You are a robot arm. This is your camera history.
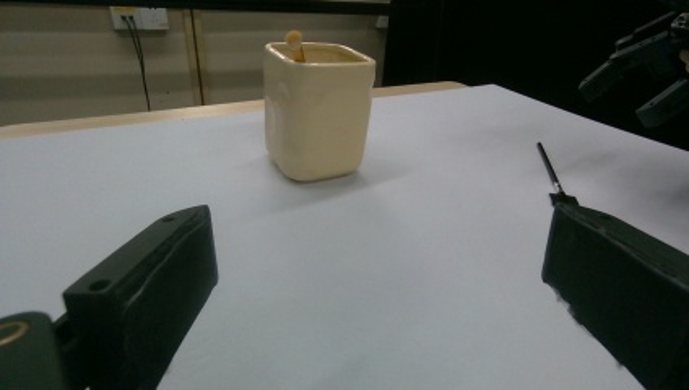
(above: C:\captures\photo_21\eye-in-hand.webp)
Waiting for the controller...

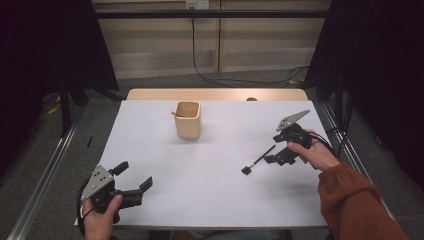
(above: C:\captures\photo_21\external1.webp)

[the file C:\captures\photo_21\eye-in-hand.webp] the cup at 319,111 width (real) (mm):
99
